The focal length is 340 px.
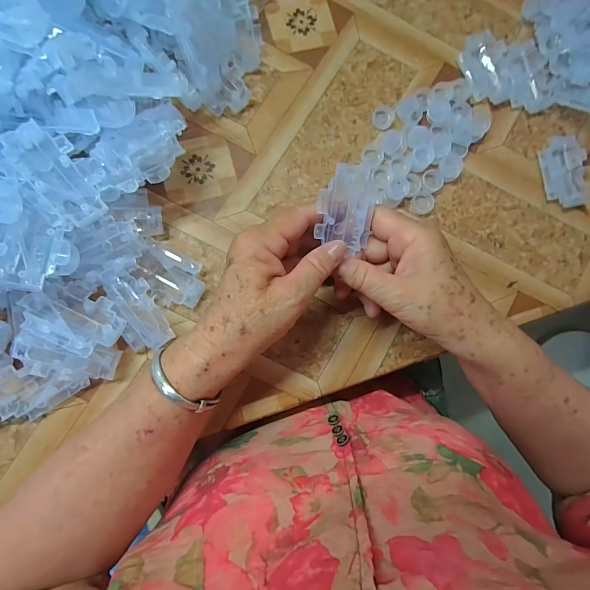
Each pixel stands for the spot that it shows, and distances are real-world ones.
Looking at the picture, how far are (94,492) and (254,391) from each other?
127 millimetres

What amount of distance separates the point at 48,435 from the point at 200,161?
0.851 feet

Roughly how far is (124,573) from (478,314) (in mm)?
272

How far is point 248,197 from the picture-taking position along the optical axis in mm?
306

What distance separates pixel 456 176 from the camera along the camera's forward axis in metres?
0.326

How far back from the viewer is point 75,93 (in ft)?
0.737

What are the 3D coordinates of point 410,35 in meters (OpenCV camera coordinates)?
(0.117, -0.264, 0.343)

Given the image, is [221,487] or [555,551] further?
[221,487]

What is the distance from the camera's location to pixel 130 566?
0.661 ft

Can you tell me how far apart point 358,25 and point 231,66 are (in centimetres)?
14.1

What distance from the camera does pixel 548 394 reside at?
0.246m

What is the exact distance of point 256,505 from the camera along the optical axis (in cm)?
22.7

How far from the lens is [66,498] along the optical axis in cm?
20.8

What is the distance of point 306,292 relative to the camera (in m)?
0.220

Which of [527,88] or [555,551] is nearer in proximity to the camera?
[555,551]

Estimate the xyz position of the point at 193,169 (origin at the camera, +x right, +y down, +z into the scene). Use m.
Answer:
(-0.092, -0.112, 0.302)

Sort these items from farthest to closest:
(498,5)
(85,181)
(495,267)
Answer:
(498,5) → (495,267) → (85,181)

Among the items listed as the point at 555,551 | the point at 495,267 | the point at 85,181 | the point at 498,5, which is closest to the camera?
the point at 555,551

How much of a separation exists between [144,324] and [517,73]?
1.433 ft

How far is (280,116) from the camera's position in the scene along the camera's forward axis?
0.319 meters

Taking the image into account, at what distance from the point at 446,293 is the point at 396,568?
16.0cm

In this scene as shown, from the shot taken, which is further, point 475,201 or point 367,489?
point 475,201

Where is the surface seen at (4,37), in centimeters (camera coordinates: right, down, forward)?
(-18.4, -16.3, 21.3)
